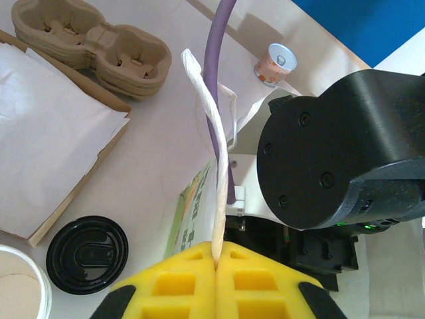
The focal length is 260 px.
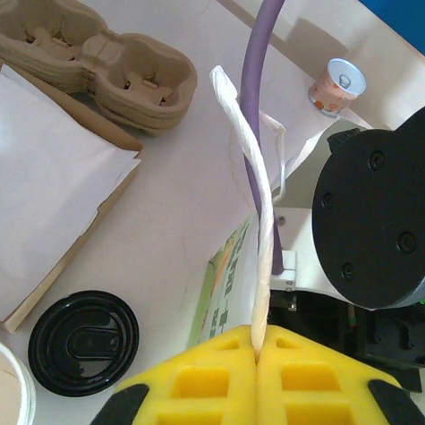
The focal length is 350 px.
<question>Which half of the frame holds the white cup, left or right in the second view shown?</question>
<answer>left</answer>
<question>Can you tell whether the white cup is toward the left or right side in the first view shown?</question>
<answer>left</answer>
